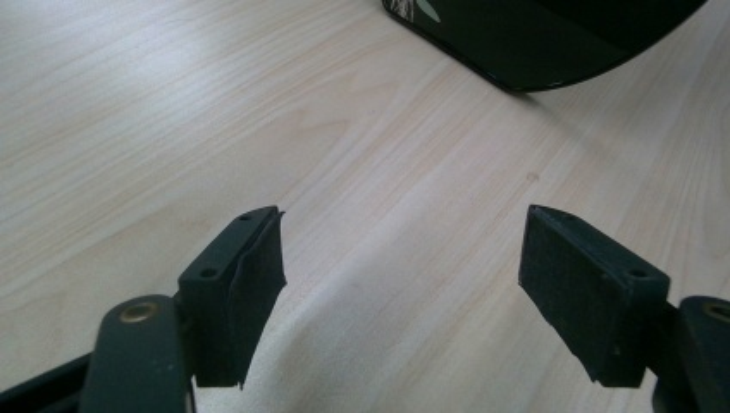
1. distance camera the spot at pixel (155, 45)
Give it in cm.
Close to 20.6 centimetres.
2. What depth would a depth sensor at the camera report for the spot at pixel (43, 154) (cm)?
It's about 16.2 centimetres away.
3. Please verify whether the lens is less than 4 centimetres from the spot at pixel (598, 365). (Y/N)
N
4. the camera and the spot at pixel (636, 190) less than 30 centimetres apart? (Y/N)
Y
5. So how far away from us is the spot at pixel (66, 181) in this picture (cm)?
The camera is 15.6 centimetres from the spot at pixel (66, 181).
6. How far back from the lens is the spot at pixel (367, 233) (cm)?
The camera is 15.5 centimetres from the spot at pixel (367, 233).
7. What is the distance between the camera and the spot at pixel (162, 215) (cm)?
Depth: 15.1 centimetres.
